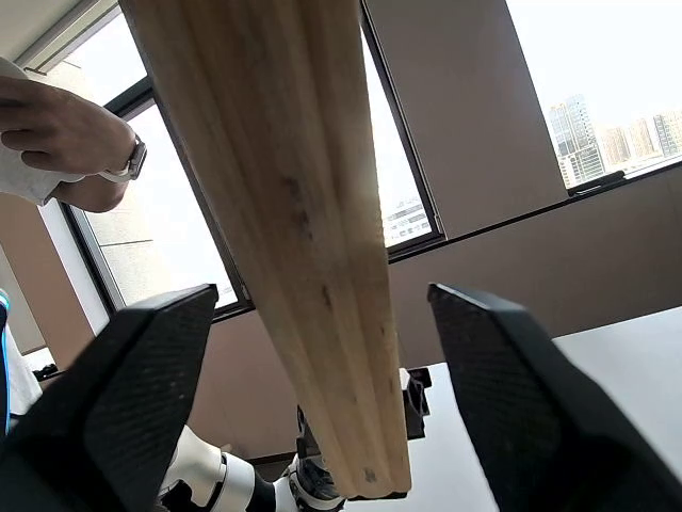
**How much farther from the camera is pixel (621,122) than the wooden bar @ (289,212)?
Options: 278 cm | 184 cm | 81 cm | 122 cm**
122 cm

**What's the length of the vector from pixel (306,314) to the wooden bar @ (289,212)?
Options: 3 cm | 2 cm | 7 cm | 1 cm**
3 cm

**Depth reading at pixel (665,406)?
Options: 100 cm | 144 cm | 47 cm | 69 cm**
47 cm

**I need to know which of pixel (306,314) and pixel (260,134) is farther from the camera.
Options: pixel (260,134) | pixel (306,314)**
pixel (306,314)

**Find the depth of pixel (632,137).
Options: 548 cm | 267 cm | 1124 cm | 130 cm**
130 cm

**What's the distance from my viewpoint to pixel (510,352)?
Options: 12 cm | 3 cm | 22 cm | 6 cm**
6 cm

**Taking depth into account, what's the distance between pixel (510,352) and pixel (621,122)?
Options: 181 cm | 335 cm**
181 cm

